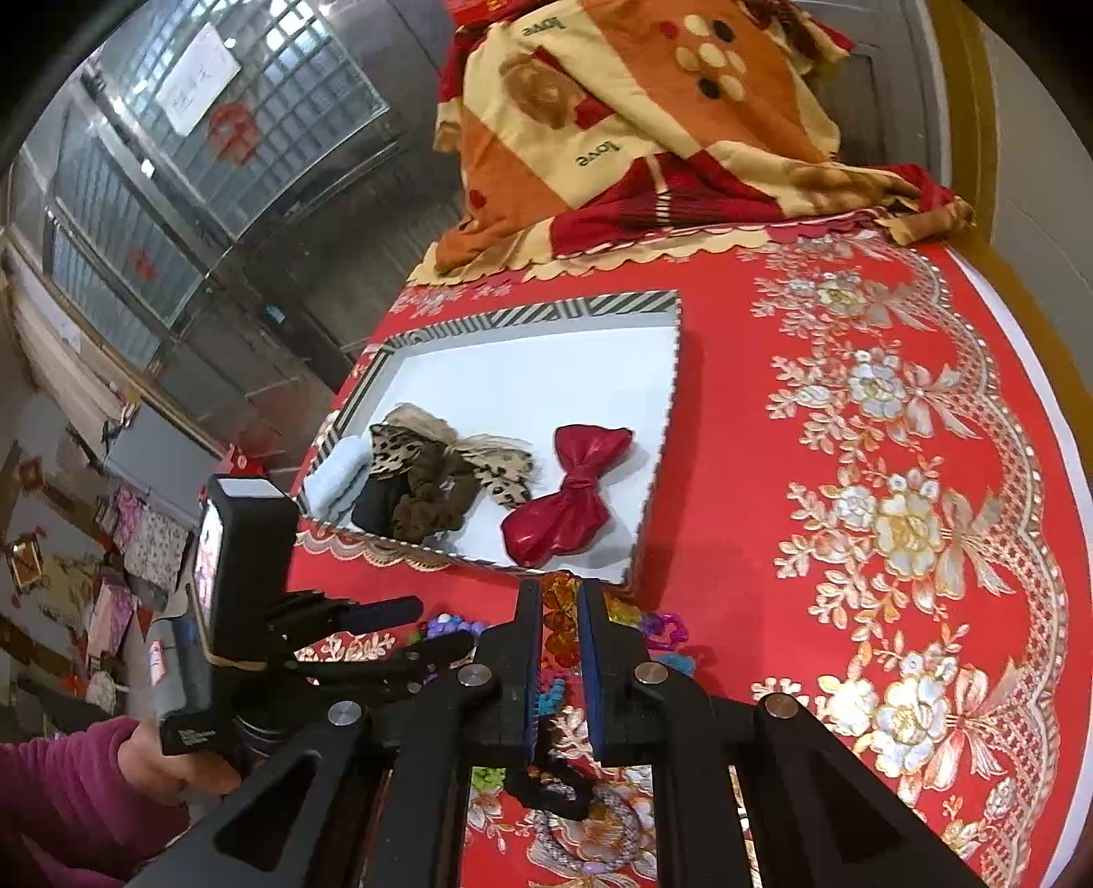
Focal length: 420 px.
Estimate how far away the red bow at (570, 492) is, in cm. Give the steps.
Real size: about 10.3 cm
Endpoints: (527, 568), (608, 429)
Apparent size = sqrt((608 - 527)^2 + (568 - 429)^2) = 161 px
Distance from the camera = focal length * real size / apparent size = 420 * 10.3 / 161 = 26.9 cm
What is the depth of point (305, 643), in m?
0.197
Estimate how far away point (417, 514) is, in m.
0.277
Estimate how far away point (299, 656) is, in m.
0.306
